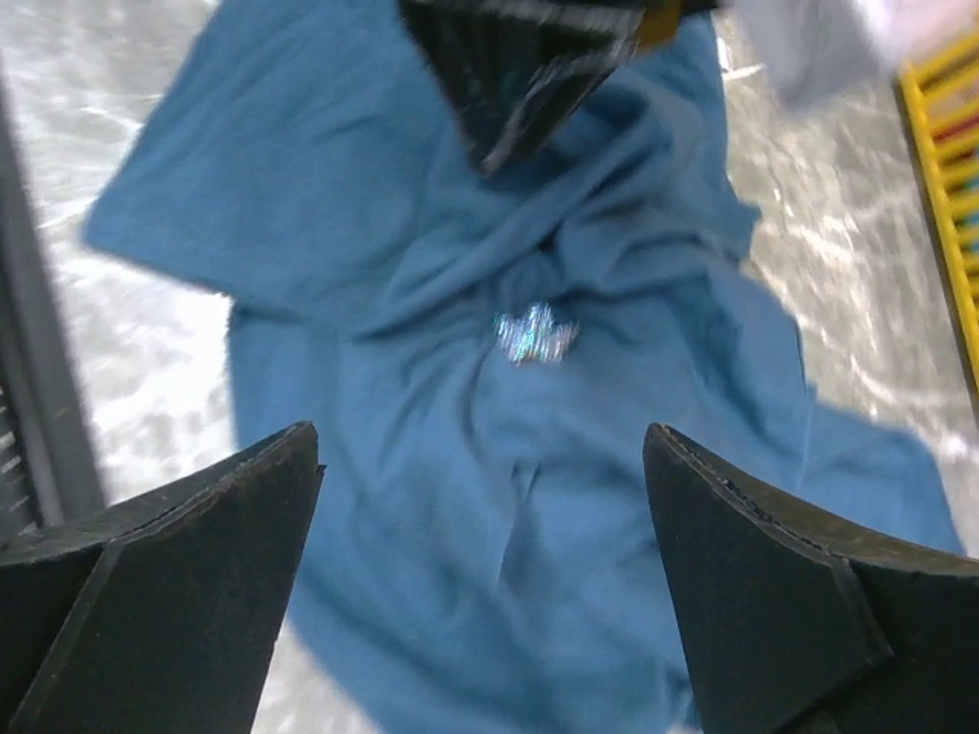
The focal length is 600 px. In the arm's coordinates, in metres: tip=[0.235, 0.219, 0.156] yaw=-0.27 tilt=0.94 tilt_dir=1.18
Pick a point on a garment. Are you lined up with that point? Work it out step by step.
Garment: pixel (504, 535)
Where the gripper would land if lowered straight down: (454, 423)
Offset right in the image ≈ 0.016 m
Offset up in the image ≈ -0.038 m
Image right, in the arm's axes = (cos(yaw), sin(yaw)) = (cos(-0.27), sin(-0.27)) = (0.964, -0.267)
Image up, in the arm's axes = (-sin(yaw), cos(yaw)) = (0.267, 0.964)
Move = offset right × image right + offset up × image up = 0.016 × (0.964, -0.267) + (-0.038) × (0.267, 0.964) = (0.005, -0.041) m
New position = tip + move = (0.235, 0.219) + (0.005, -0.041) = (0.240, 0.178) m
Length of the move = √(0.005² + (-0.041)²) = 0.041 m
Lined up (within 0.02 m)? 0.041 ≥ 0.02, so no
